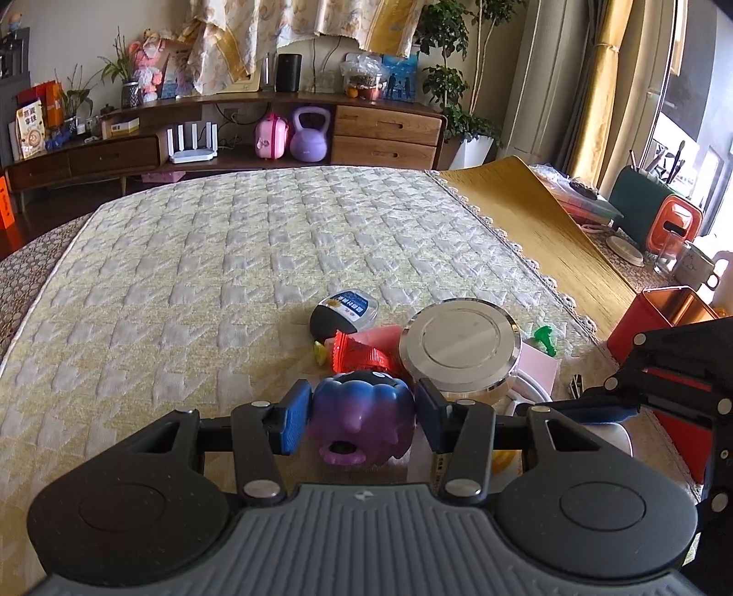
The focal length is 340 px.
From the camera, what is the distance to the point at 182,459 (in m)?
0.07

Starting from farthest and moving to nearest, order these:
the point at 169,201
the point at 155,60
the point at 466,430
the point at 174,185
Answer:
1. the point at 155,60
2. the point at 174,185
3. the point at 169,201
4. the point at 466,430

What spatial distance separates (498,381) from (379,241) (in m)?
0.21

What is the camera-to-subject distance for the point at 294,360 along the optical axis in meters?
0.22

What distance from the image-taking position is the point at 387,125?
55.67 inches

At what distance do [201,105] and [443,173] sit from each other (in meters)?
1.42

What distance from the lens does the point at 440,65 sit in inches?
55.72

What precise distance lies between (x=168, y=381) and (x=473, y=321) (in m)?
0.20

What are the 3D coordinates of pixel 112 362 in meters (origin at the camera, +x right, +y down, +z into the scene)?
(-0.172, 0.039, 0.188)

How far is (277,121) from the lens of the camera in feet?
4.53

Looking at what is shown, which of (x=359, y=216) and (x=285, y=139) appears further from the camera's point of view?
(x=285, y=139)

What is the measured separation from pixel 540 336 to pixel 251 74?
1731 millimetres

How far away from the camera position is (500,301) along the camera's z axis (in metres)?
0.30

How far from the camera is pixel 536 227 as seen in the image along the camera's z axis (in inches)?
18.21

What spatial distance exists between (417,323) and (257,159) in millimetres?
1532

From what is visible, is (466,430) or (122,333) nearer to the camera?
(466,430)

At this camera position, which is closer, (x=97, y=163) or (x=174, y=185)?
(x=174, y=185)

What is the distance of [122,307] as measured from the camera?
22.8 cm

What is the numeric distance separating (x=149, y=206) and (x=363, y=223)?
0.27 metres

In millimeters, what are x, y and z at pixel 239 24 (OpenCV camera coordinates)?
(-584, -1331, 1143)

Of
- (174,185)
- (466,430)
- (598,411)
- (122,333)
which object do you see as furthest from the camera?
(174,185)

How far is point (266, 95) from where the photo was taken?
4.512ft

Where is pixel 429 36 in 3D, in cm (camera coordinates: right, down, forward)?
(31.8, -127.9, 124.5)
